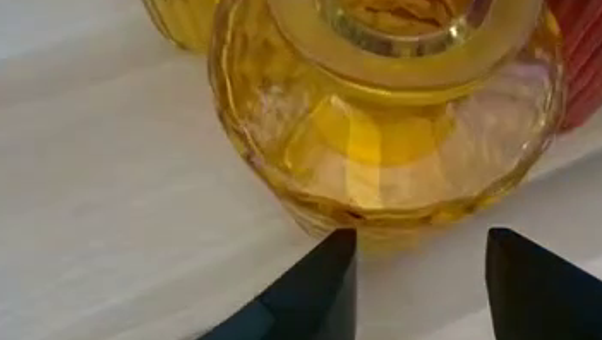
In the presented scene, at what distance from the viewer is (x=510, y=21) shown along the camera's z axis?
0.085 meters

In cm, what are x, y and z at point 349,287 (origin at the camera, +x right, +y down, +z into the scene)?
(0.8, 1.8, 8.7)

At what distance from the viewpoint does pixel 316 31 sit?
86 mm

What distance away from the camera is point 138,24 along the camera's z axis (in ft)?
0.670

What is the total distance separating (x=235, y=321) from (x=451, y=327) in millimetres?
157

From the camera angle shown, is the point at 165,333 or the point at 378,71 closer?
the point at 378,71

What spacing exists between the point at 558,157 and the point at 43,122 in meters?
0.173

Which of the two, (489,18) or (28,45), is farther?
(28,45)

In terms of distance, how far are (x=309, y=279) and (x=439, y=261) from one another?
0.145 metres

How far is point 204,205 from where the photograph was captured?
181 millimetres

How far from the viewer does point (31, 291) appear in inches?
6.94

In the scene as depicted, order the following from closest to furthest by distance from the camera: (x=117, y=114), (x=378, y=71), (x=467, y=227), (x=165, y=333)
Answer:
1. (x=378, y=71)
2. (x=165, y=333)
3. (x=117, y=114)
4. (x=467, y=227)

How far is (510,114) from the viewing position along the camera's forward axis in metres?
0.096

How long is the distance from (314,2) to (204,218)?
10.6cm

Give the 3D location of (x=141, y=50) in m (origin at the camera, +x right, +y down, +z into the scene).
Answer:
(-0.055, -0.042, 0.201)

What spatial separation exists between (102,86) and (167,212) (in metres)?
0.051

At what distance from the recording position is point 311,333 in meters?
0.065

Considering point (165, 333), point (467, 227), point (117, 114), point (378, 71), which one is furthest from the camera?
point (467, 227)

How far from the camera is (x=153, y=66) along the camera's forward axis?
198mm

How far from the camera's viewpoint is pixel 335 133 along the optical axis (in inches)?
3.80

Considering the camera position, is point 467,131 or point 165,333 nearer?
point 467,131

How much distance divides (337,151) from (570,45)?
69 mm

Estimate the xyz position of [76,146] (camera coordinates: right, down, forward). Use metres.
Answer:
(-0.072, -0.008, 0.190)
